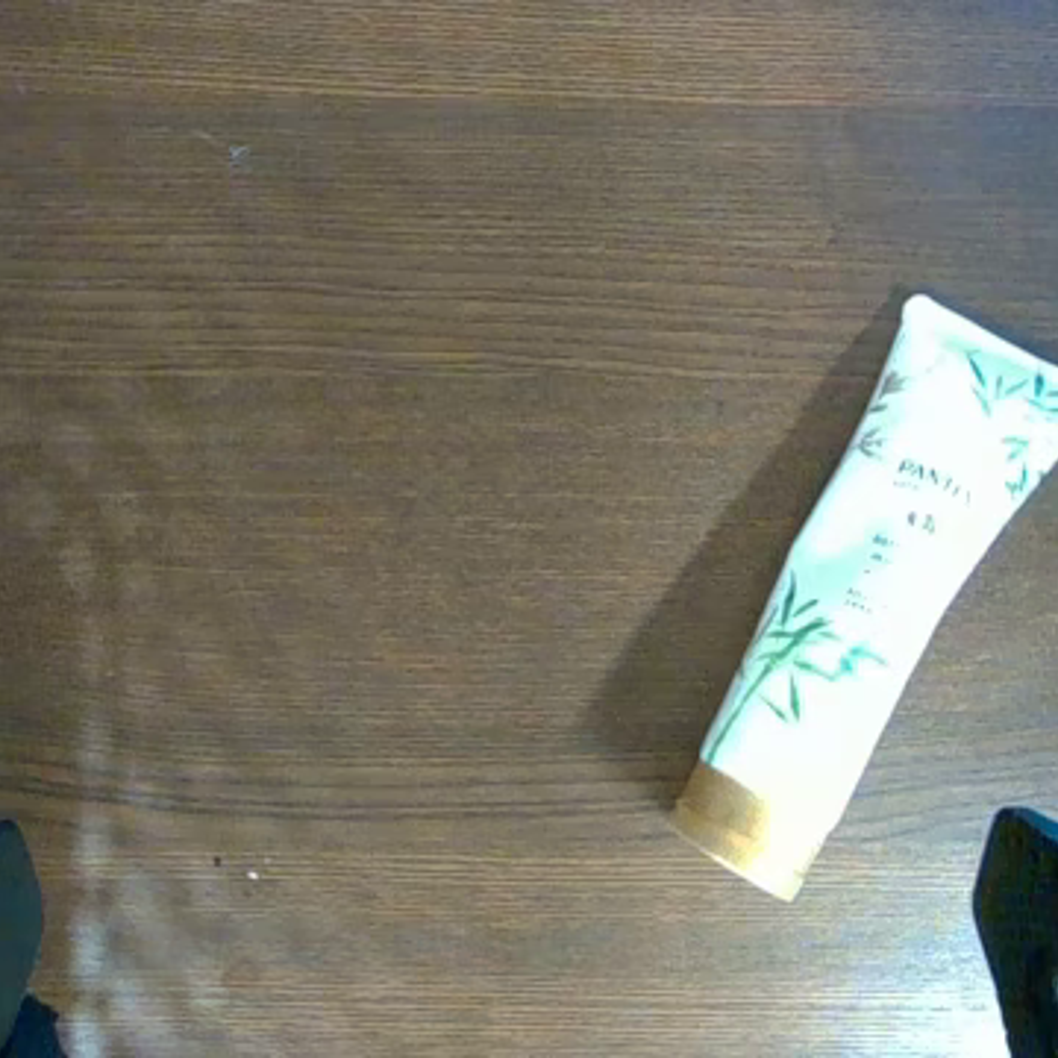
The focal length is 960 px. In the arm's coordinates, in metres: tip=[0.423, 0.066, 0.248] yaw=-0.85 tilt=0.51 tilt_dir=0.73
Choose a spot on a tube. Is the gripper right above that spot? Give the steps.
Tube: pixel (977, 412)
Where the gripper would land: (515, 661)
Error right in the image ≈ 0.162 m
Error up in the image ≈ 0.089 m
Image right, in the arm's axes = (cos(yaw), sin(yaw)) = (cos(-0.85), sin(-0.85)) = (0.660, -0.751)
Image up, in the arm's axes = (-sin(yaw), cos(yaw)) = (0.751, 0.660)
Move = error right * image right + error up * image up = 0.162 * (0.660, -0.751) + 0.089 * (0.751, 0.660) = (0.174, -0.063) m
Goal = tip + move = (0.423, 0.066) + (0.174, -0.063) = (0.597, 0.003) m
Distance to move = sqrt(0.174^2 + (-0.063)^2) = 0.185 m
Lined up (within 0.02 m)? 0.185 >= 0.02, so no
